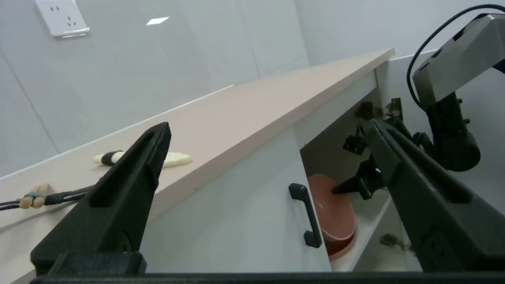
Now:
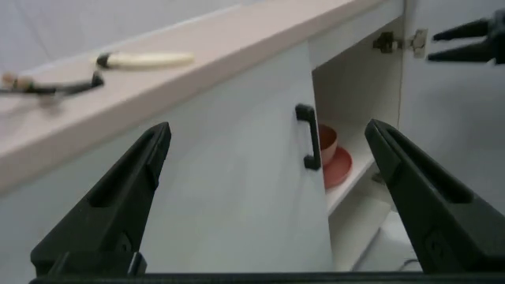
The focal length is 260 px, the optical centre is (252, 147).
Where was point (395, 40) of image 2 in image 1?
[374, 108]
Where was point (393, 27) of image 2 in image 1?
[370, 98]
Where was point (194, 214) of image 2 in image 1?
out of view
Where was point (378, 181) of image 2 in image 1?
[387, 244]
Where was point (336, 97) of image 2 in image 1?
[329, 162]
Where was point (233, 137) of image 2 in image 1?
[232, 226]
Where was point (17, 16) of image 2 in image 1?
[32, 117]
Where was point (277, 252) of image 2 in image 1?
out of view
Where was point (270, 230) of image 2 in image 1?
out of view
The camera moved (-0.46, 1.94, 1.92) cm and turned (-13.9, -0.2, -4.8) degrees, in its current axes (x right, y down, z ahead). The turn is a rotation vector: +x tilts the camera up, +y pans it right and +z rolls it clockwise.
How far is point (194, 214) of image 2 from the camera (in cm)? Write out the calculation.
In image 1: out of view, so can't triangulate
Depth ≈ 22.1 cm
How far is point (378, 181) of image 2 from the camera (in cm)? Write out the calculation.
In image 1: (387, 244)
Lens distortion: small
With the camera's turn undone = (387, 244) rotated by (13.9, 0.2, 4.8) degrees = (374, 187)
Disparity in y = 187 − 181 = 6 px, too small to triangulate
Depth ≈ 79.9 cm
